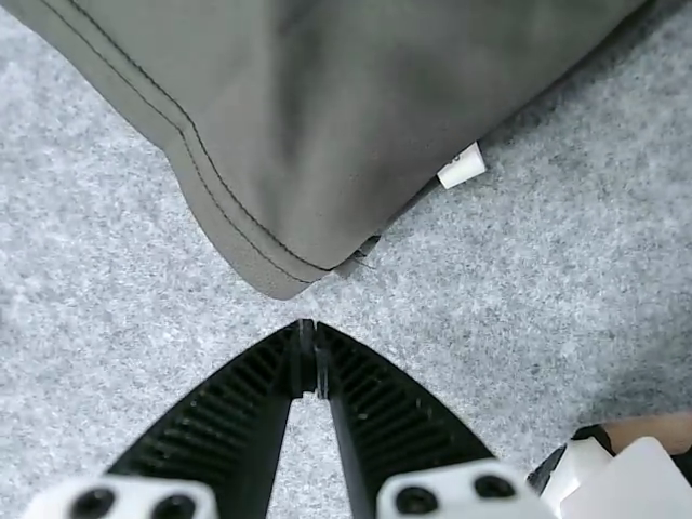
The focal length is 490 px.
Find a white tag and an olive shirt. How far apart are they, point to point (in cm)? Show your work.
White tag: at (463, 165), depth ~ 15.7 cm
Olive shirt: at (323, 120), depth ~ 15.8 cm
Difference across the image ~ 4.7 cm
Depth difference = 15.8 - 15.7 = 0.1 cm
Total distance = sqrt(difference across the image**2 + depth difference**2) = sqrt(4.7**2 + 0.1**2) = 4.7 cm
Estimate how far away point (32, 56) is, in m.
0.17
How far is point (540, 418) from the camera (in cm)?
18.8
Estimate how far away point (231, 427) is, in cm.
9.1
